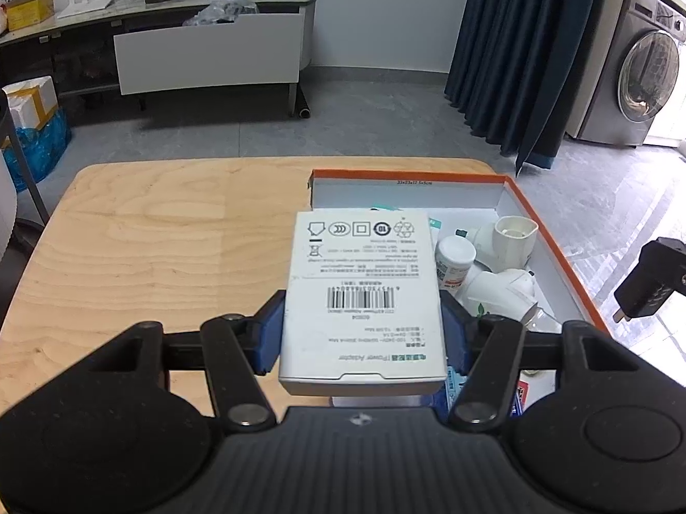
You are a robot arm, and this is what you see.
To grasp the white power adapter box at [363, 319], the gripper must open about 5 cm.
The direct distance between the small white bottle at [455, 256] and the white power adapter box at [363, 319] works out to 19 cm.
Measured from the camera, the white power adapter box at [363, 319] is 13 cm away.
